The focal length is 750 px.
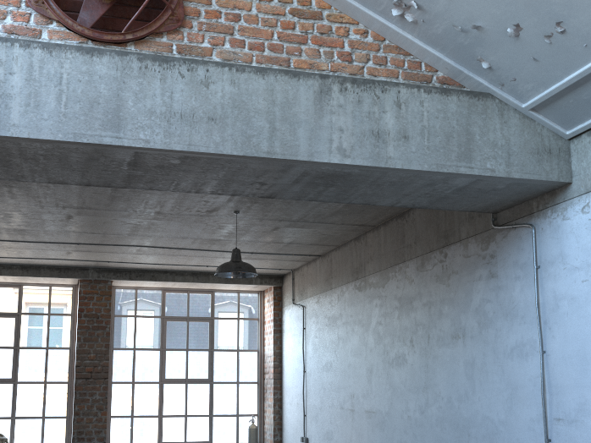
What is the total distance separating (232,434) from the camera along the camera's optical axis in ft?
45.0

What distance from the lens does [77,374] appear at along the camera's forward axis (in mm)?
12407

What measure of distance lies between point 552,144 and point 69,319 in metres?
9.83

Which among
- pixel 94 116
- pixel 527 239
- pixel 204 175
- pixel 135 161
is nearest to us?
pixel 94 116

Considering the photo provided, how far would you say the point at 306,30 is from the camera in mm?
5641

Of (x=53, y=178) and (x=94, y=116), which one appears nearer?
(x=94, y=116)

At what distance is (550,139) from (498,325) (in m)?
1.79

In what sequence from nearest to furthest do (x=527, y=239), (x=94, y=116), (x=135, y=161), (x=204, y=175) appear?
(x=94, y=116) → (x=135, y=161) → (x=204, y=175) → (x=527, y=239)

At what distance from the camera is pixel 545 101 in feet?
18.7

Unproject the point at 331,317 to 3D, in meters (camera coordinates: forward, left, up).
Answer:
(11.06, -0.53, -1.42)

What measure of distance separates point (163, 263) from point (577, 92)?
8.22 m

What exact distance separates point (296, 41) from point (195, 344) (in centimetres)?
922

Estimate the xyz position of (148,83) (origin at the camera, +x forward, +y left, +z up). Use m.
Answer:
(5.09, 0.99, 0.93)

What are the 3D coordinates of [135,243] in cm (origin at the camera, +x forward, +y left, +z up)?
(1070, 229, -32)

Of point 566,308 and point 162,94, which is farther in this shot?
point 566,308

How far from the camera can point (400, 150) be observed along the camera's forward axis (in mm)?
5536

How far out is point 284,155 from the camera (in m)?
5.26

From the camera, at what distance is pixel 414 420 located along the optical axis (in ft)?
27.1

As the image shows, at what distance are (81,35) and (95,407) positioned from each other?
28.6ft

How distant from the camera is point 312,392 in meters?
11.7

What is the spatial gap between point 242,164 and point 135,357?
8983 millimetres

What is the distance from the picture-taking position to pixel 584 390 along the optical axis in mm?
5602

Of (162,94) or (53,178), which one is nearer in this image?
(162,94)
